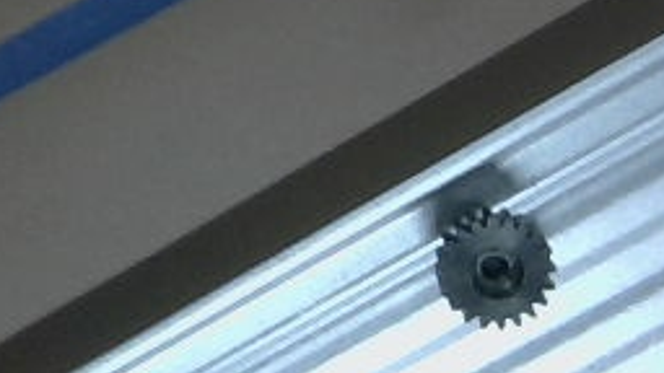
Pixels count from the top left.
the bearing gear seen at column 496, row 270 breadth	2.1cm
